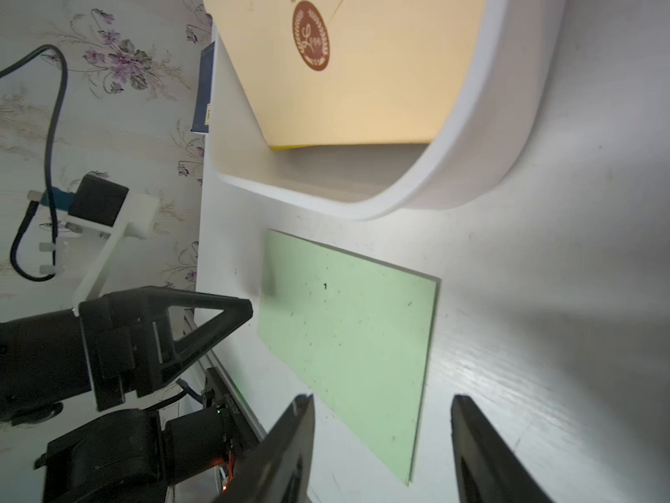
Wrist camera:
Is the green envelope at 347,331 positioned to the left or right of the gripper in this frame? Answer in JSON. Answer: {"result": "left"}
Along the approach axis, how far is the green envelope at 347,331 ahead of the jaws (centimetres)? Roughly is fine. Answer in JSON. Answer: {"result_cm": 9}
